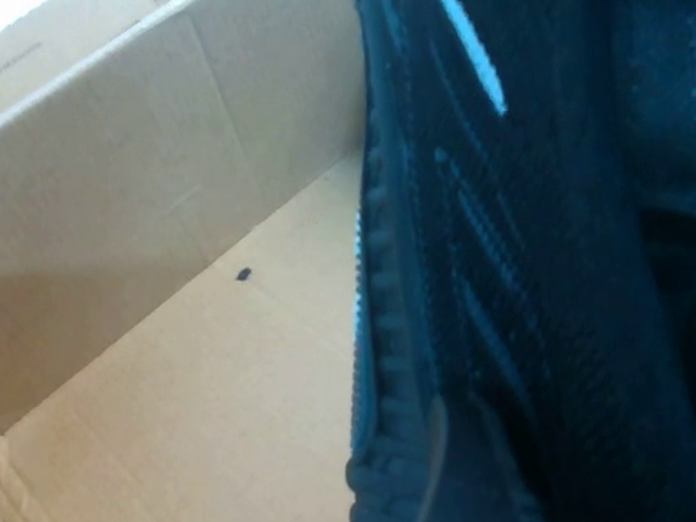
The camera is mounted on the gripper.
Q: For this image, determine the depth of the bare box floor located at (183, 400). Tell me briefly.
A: 358 mm.
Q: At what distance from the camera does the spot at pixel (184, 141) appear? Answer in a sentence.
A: The spot at pixel (184, 141) sits about 371 mm away.
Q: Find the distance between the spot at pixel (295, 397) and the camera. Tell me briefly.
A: Close to 351 mm.
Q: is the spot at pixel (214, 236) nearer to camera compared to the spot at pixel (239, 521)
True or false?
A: false
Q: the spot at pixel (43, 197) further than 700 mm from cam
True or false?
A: false
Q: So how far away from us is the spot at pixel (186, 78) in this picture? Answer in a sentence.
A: That's 360 mm.
